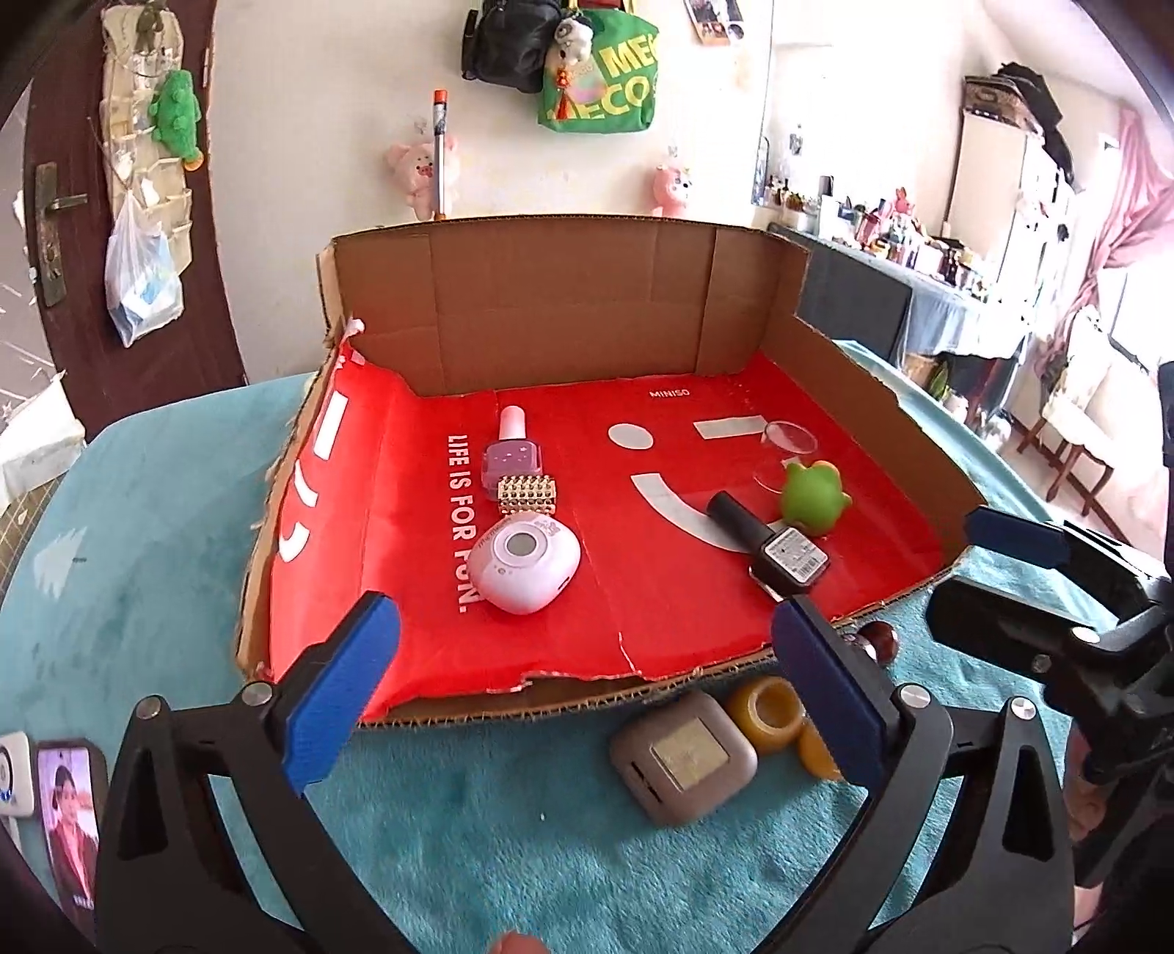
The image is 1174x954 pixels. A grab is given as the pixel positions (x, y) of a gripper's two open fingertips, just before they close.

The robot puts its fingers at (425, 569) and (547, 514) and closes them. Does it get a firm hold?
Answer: No

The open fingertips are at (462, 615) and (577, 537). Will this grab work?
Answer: Yes

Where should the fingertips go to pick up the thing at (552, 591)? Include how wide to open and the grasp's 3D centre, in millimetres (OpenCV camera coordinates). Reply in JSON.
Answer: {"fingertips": [[454, 603], [588, 548]], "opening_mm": 75, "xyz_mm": [-29, 52, 217]}

